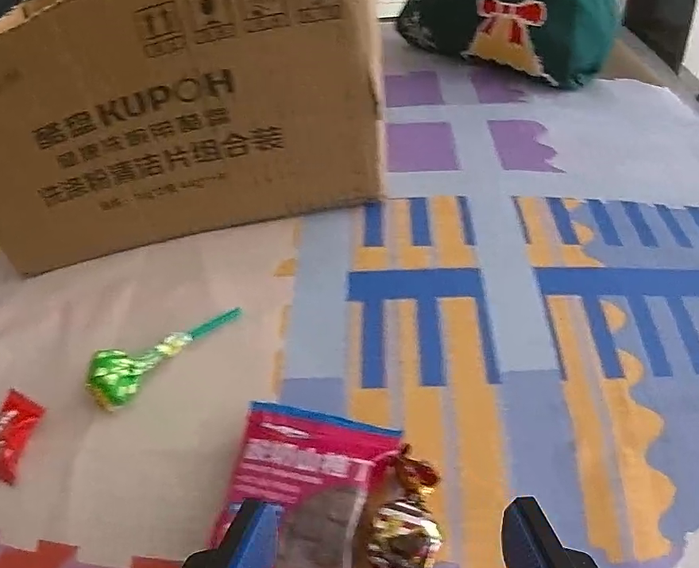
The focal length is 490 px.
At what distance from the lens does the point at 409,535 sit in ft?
0.428

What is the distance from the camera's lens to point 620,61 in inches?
15.34

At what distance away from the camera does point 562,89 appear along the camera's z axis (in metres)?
0.342

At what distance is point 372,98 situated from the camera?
208 mm

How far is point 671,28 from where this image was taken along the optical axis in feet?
7.143

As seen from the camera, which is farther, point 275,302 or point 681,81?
point 681,81

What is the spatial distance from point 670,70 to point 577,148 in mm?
2729

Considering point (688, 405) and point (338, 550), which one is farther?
point (688, 405)

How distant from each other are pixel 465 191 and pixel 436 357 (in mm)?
111

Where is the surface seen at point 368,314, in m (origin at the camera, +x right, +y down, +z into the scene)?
(0.008, 0.013, 0.209)

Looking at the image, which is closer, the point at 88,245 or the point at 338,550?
the point at 338,550

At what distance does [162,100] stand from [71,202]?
80mm

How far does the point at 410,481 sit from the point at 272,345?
8.8 cm

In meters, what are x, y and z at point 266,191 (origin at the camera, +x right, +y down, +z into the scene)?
(-0.042, -0.047, 0.243)

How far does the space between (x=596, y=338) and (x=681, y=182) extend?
0.157 m

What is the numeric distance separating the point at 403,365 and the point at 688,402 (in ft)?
0.396

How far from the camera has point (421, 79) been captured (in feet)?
1.199

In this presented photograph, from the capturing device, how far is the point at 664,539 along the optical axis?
12.7 centimetres

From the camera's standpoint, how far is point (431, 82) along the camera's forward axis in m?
0.360

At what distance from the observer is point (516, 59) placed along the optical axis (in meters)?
0.329

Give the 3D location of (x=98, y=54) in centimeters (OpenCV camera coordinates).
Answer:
(-10.6, -10.2, 17.3)

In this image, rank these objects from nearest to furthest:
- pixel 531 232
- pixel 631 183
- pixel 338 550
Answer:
1. pixel 338 550
2. pixel 531 232
3. pixel 631 183

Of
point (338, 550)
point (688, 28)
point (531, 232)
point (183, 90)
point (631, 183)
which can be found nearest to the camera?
point (338, 550)
